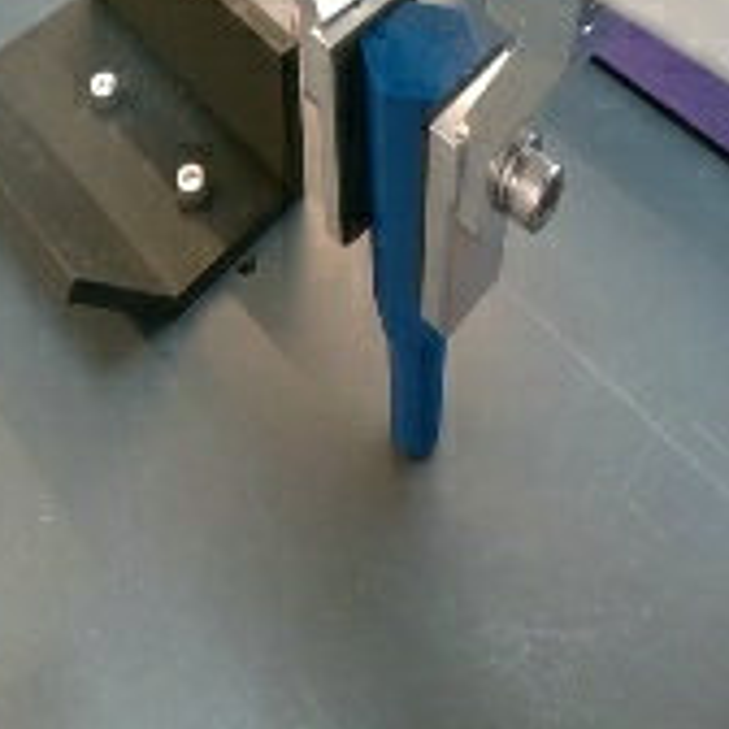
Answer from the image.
camera to the spot at (696,36) distance pls
(Unit: cm) Answer in JSON. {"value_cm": 6.6}
Say the depth of the spot at (184,666). (Unit: cm) Answer in JSON. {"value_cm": 17.7}
closer to camera: the spot at (301,6) or the spot at (670,19)? Answer in JSON. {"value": "spot at (670,19)"}
Given the spot at (587,535) and the spot at (657,149), return the one closer to the camera. Answer in JSON. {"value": "spot at (587,535)"}
In three-dimensional space, how far apart are the spot at (657,149) and the spot at (587,535) in cm? Answer in JSON. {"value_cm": 12.7}
What's the distance from my viewpoint to the spot at (388,67) in cm? Answer in JSON. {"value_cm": 12.7}
Tell me the distance between the spot at (301,6) and the spot at (388,67). (Unit: cm) Answer in JSON. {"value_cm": 2.0}
How distant is the spot at (696,36) from the spot at (184,666) in cm? Answer in JSON. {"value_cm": 16.0}
